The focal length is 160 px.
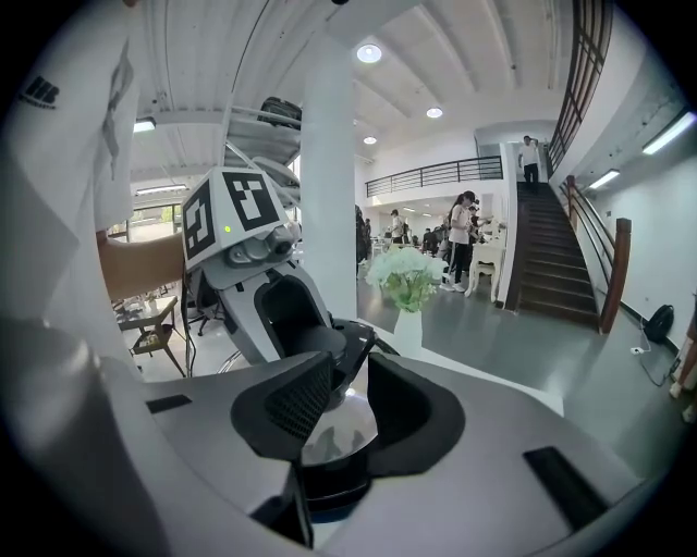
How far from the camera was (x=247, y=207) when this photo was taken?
11.3cm

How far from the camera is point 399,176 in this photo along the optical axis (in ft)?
19.779

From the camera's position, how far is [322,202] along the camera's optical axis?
824mm

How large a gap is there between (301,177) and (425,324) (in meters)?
1.771

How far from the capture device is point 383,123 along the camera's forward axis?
5044 mm

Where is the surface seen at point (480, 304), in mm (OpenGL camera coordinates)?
(1747, -421, -1864)

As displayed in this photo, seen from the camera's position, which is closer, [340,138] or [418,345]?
[418,345]

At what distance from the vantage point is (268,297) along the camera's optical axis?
0.176 metres

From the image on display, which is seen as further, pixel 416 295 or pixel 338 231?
pixel 338 231

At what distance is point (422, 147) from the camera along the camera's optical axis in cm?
513.8

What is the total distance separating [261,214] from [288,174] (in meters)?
1.151

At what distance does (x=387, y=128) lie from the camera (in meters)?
5.441

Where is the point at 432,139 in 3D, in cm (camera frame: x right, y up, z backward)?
(307.3, 498.4, -479.9)

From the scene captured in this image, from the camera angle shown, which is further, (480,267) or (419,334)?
(480,267)

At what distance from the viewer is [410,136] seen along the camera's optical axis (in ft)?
17.072

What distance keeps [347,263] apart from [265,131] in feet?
3.396

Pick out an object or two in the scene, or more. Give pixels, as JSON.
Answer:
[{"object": "black side handle", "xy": [326, 478]}]

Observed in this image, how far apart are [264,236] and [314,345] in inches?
4.27
